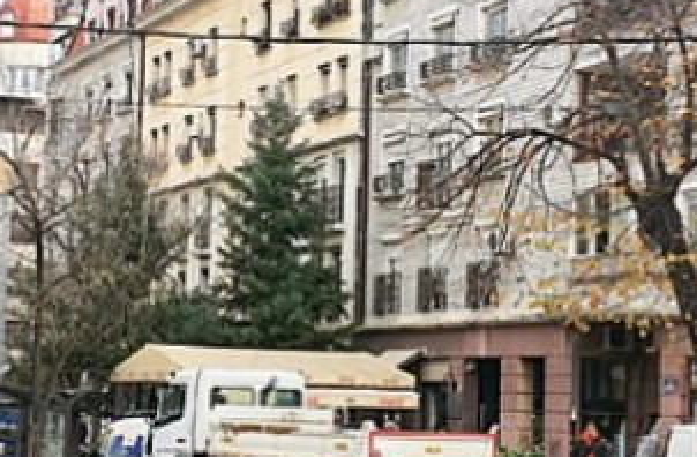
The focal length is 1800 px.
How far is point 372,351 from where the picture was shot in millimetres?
51433

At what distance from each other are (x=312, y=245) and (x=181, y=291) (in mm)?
5697

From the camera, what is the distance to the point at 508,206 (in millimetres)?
26023

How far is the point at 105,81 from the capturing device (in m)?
74.3

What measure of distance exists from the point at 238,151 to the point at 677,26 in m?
35.6

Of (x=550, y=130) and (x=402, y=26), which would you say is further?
(x=402, y=26)

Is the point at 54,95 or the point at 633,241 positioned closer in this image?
the point at 633,241

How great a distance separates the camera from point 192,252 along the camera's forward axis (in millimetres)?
61956

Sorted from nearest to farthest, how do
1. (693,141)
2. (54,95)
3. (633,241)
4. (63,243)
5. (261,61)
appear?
(693,141)
(633,241)
(63,243)
(261,61)
(54,95)

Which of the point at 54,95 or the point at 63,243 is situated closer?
the point at 63,243

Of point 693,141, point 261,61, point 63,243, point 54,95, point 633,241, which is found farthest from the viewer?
point 54,95

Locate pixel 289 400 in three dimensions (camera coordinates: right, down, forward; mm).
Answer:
(-1013, 2962, 31064)

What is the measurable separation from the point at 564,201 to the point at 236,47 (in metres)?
21.6

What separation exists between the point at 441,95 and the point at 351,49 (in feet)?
21.9

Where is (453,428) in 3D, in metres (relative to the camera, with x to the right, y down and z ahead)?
(2.78, 5.29, 47.56)

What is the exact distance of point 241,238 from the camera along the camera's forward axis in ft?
166

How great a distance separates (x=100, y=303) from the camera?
49.5m

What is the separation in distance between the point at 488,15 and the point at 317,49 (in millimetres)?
10435

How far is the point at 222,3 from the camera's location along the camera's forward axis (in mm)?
61700

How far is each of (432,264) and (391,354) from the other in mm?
2846

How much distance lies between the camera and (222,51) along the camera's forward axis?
61912 millimetres

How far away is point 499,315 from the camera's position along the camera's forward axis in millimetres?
45198

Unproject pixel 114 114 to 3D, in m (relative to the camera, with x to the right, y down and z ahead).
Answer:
(-9.06, -4.42, 70.51)
